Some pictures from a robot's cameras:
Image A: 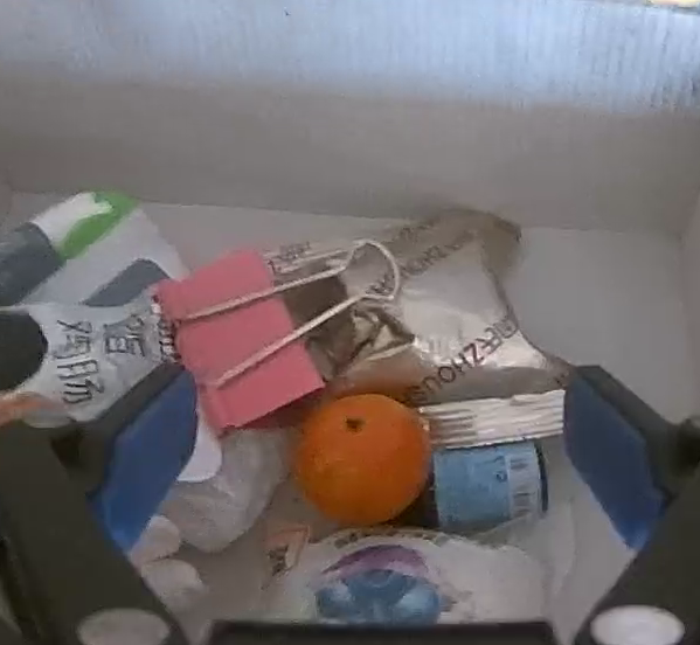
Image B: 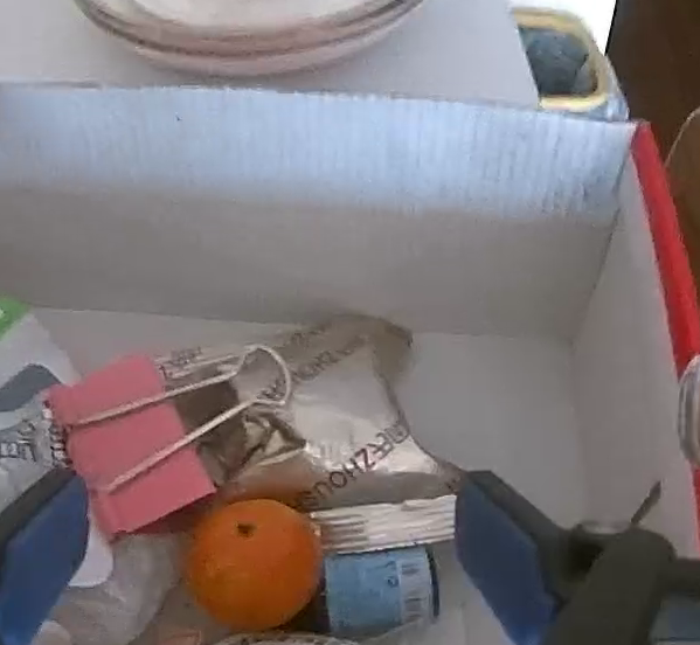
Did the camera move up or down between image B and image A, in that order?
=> Down.
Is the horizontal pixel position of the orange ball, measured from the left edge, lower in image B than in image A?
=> Yes.
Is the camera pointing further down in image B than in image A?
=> No.
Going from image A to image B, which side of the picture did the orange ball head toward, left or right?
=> Left.
